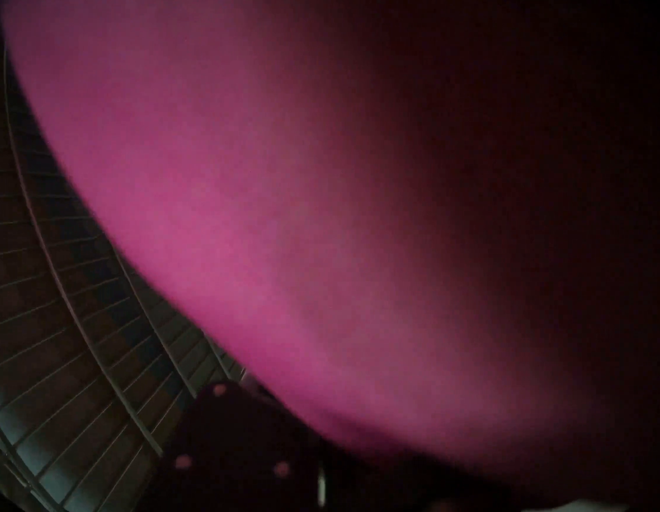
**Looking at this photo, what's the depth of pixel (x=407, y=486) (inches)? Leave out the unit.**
1.9

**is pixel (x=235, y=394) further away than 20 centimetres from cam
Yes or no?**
no

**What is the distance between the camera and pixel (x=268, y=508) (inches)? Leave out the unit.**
1.8

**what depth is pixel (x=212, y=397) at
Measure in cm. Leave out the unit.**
7.1

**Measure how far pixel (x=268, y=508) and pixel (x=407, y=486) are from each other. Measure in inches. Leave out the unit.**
1.0

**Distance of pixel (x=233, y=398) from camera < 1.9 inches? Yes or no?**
no

